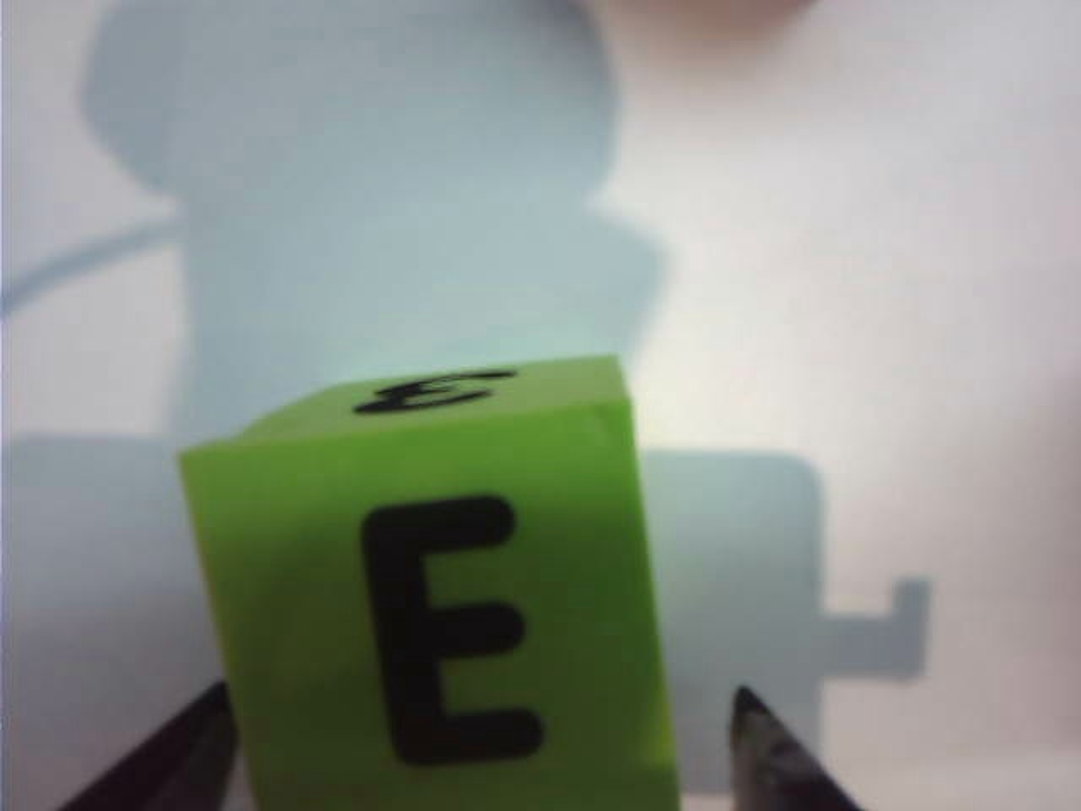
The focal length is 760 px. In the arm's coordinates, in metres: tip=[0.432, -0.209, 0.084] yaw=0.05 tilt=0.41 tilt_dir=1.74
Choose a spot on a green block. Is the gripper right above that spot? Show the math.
Green block: pixel (423, 548)
Where the gripper would land: (480, 714)
Offset right in the image ≈ -0.005 m
Offset up in the image ≈ 0.024 m
Image right, in the arm's axes = (cos(yaw), sin(yaw)) = (cos(0.05), sin(0.05)) = (0.999, 0.050)
Image up, in the arm's axes = (-sin(yaw), cos(yaw)) = (-0.050, 0.999)
Move = offset right × image right + offset up × image up = -0.005 × (0.999, 0.050) + 0.024 × (-0.050, 0.999) = (-0.006, 0.024) m
New position = tip + move = (0.432, -0.209) + (-0.006, 0.024) = (0.426, -0.185) m
Length of the move = √((-0.006)² + 0.024²) = 0.025 m
Lined up (within 0.02 m)? 0.025 ≥ 0.02, so no
